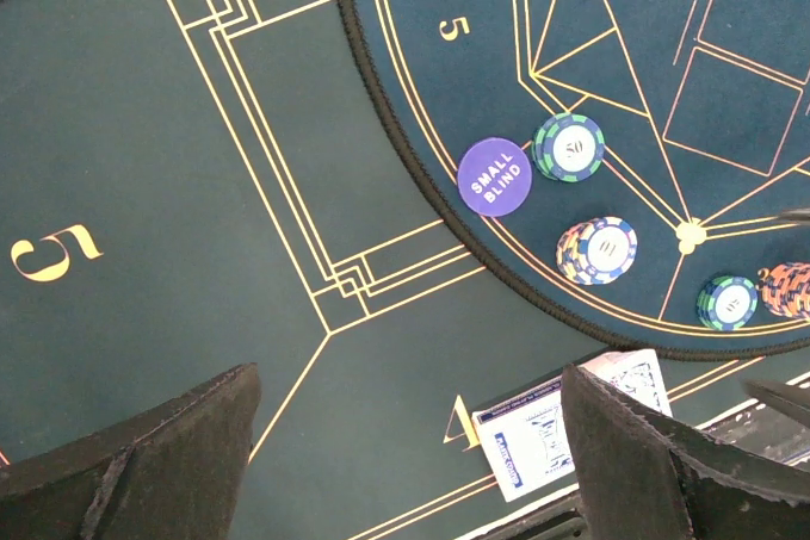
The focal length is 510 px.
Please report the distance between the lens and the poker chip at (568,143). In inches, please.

Roughly 12.3 inches

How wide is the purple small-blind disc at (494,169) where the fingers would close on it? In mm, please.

Roughly 47 millimeters

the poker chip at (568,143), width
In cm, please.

Roughly 4.5 centimeters

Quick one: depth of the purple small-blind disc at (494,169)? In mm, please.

Roughly 313 millimeters

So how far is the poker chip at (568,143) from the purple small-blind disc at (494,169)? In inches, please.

Roughly 1.9 inches

